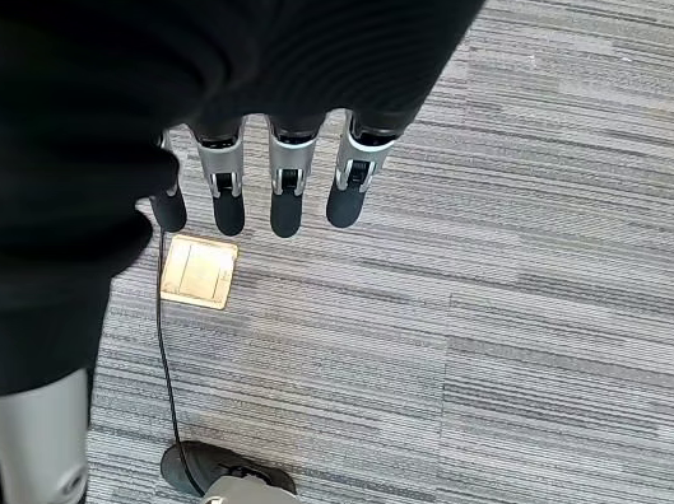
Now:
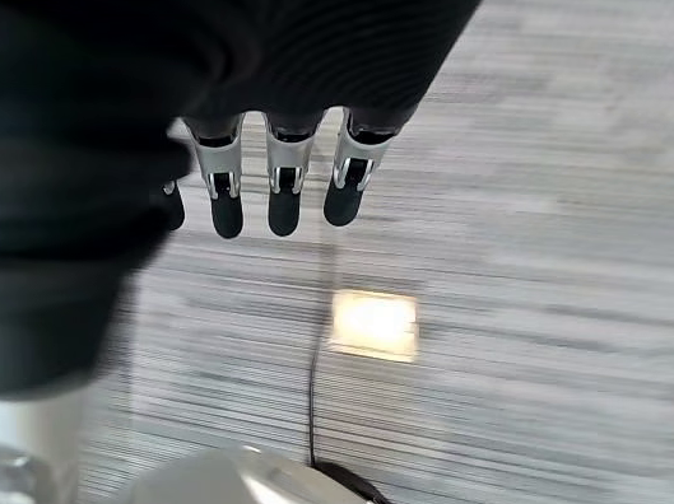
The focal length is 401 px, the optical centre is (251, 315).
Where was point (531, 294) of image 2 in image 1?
[347, 242]
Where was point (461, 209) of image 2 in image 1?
hidden
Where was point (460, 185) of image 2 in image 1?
hidden
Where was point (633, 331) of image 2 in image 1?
[436, 279]
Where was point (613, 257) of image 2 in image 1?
[428, 207]
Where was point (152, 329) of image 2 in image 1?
out of view
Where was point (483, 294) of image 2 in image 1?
[302, 242]
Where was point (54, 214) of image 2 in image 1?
on the gripper
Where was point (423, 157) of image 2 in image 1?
hidden
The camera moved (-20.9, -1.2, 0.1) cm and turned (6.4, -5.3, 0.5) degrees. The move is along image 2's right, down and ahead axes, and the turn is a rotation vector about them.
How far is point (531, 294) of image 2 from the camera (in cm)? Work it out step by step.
Same point in image 1: (347, 242)
Lens distortion: small
With the camera's turn undone = (347, 242) rotated by (-6.4, 5.3, -0.5) degrees = (385, 285)
Disparity in x = 385 − 531 = -146 px
Pixels from centre = 385 − 251 = 134 px
Depth = (focal length × move right − pixels from centre × move ahead) / disparity = (401 × (-20.9) − 134 × 0.1) / (-146) = (-8380.9 − 13.4) / (-146) = -8394.3 / (-146) = 57.5 cm
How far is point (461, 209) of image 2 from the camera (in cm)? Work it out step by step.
Same point in image 1: hidden, so can't triangulate
Depth by eye ≈ 61.9 cm
